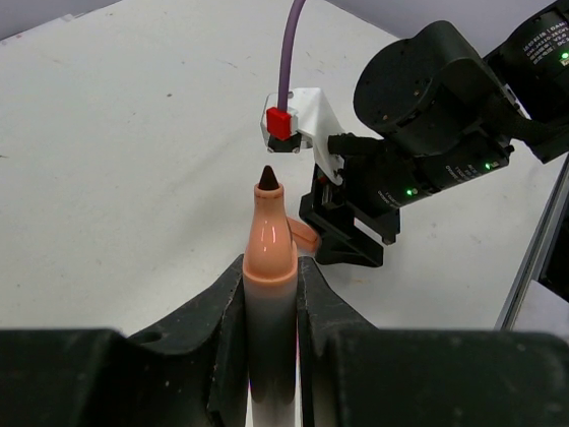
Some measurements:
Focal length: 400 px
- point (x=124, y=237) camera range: 16.0 inches
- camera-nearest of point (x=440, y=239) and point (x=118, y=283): Point (x=118, y=283)
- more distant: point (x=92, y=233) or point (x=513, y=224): Point (x=513, y=224)
